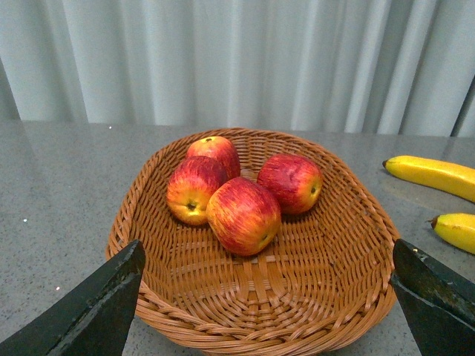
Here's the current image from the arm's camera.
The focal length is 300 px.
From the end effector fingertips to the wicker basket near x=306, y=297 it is 172 mm.
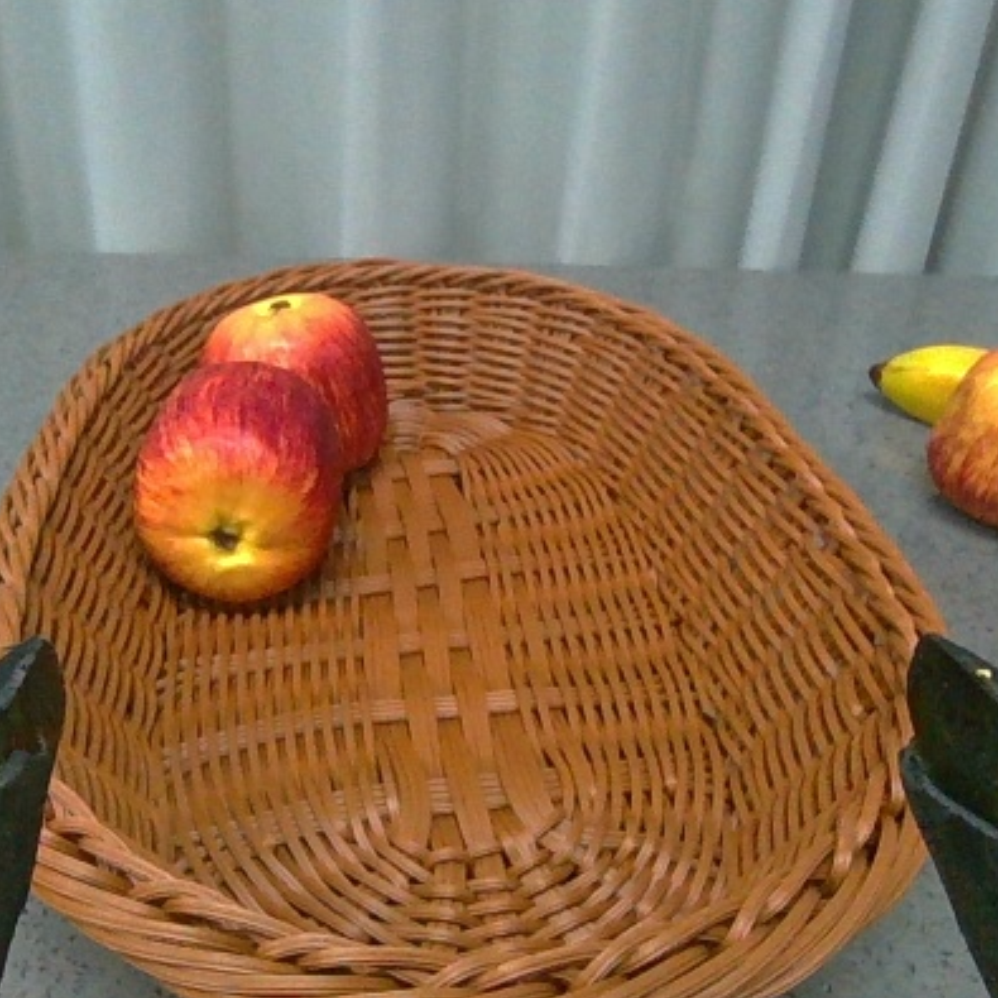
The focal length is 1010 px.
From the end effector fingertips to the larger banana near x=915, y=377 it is 438 mm.
